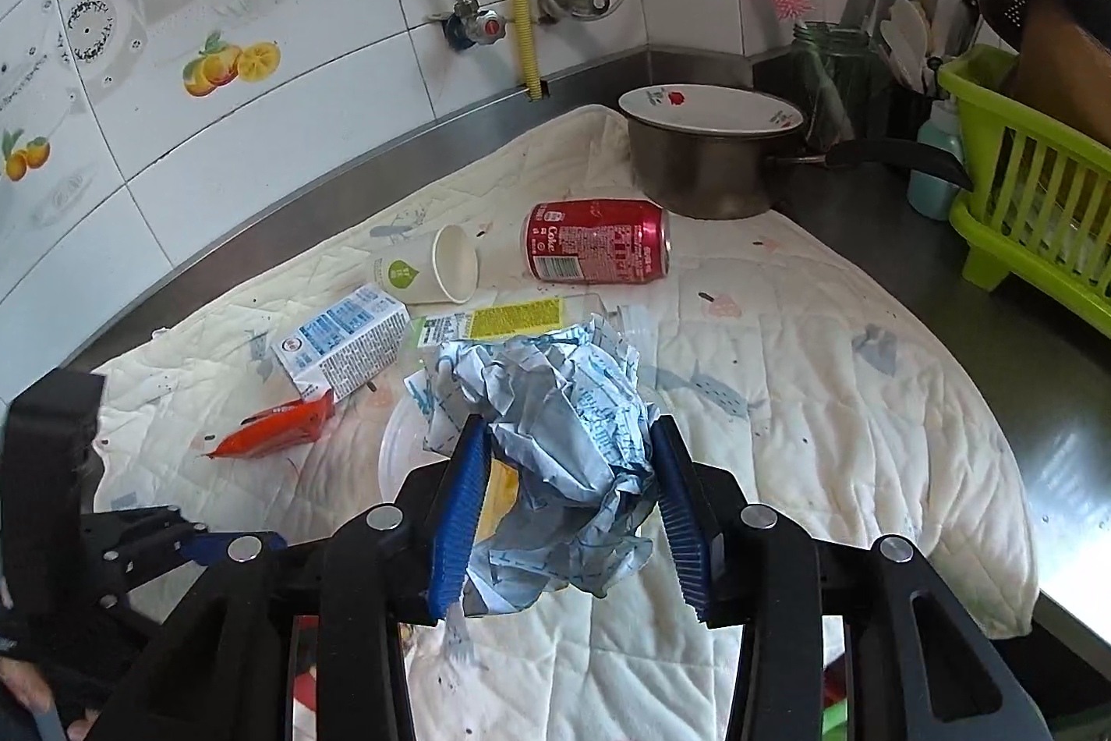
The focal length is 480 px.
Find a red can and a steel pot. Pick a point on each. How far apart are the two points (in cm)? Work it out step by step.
Red can: at (574, 239), depth ≈ 36.2 cm
Steel pot: at (712, 151), depth ≈ 39.2 cm
Difference in the image plane ≈ 14.9 cm
Depth difference = 39.2 - 36.2 = 3.0 cm
Distance = sqrt(difference in the image plane^2 + depth difference^2) = sqrt(14.9^2 + 3.0^2) = 15.2 cm
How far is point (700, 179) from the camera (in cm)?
41.6
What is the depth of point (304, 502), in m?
0.283
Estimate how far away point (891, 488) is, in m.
0.207
